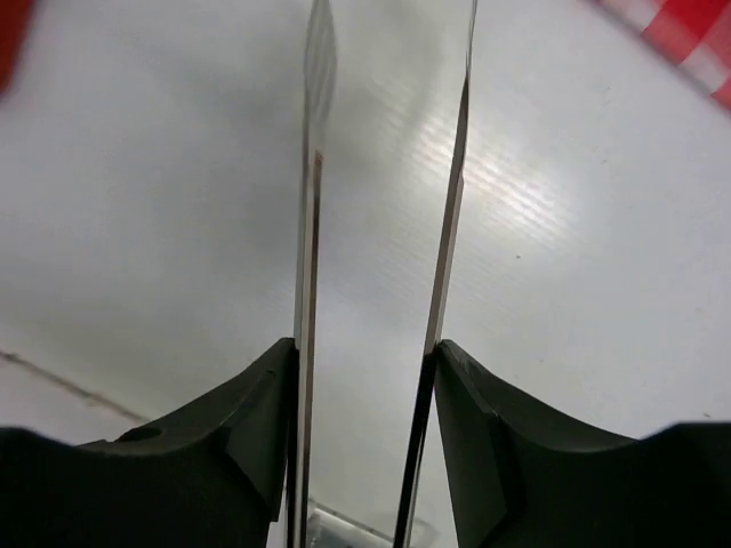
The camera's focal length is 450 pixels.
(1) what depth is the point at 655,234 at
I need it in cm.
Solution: Roughly 27.4 cm
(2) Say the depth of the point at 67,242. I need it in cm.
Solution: Roughly 26.7 cm
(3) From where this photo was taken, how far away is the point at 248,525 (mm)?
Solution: Roughly 83 mm
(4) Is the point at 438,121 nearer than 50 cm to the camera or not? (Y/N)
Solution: Y
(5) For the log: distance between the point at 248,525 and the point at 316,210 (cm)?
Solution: Roughly 20.1 cm
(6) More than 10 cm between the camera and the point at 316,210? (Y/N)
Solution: Y
